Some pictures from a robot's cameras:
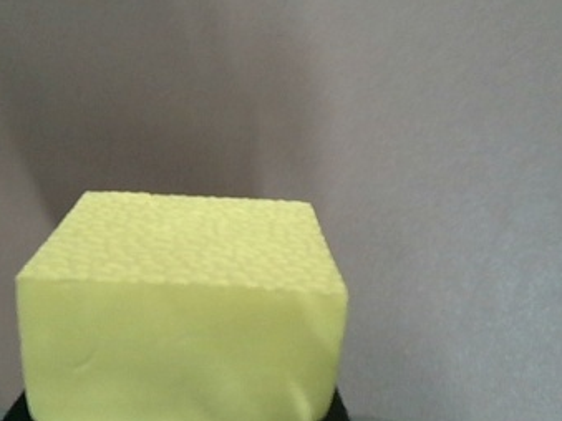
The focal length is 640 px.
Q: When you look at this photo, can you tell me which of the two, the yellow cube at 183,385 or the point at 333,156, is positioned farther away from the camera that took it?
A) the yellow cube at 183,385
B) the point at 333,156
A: B)
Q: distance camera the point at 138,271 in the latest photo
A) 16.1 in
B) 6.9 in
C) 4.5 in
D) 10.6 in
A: C)
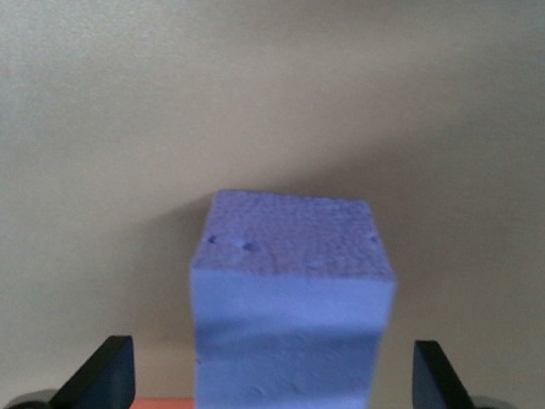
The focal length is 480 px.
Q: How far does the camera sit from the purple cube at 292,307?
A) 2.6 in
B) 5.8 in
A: B)
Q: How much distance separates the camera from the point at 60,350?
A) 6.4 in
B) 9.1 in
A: B)
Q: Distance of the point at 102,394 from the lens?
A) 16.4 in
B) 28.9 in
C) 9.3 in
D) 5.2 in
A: D)
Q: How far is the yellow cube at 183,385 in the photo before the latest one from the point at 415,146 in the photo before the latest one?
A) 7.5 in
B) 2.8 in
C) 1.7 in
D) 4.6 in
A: D)
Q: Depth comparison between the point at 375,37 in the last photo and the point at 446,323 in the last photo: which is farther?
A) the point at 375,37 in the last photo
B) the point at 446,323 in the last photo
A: B)
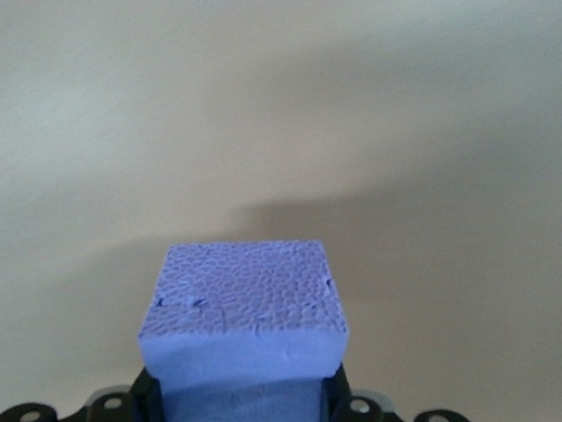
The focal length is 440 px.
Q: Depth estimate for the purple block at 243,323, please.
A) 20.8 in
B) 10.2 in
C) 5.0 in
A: C)
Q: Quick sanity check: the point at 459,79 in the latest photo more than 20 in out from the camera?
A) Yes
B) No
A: B)
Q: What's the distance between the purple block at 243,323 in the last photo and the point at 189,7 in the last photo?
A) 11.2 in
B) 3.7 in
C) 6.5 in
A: C)
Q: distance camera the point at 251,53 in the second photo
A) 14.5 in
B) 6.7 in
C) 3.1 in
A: B)
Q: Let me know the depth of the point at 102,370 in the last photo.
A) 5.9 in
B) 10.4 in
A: B)
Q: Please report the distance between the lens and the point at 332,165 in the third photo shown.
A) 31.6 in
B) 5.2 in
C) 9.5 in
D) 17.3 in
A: C)
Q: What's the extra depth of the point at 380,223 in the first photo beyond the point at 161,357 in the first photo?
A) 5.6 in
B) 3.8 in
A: B)
